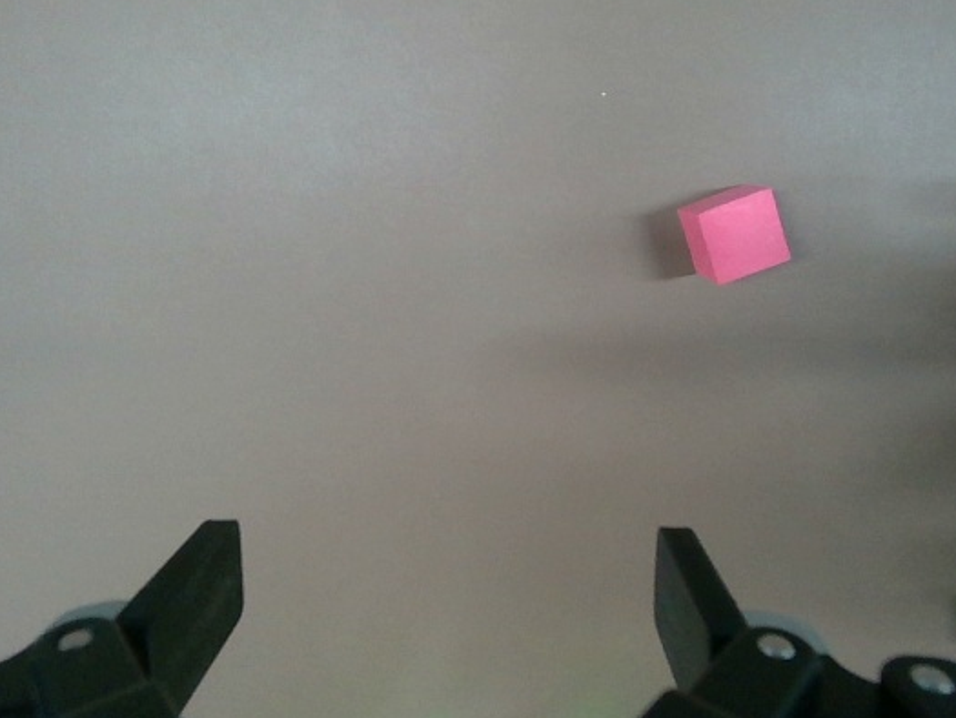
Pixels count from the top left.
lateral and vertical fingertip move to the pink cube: 193 mm to the right and 83 mm up
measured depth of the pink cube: 539 mm
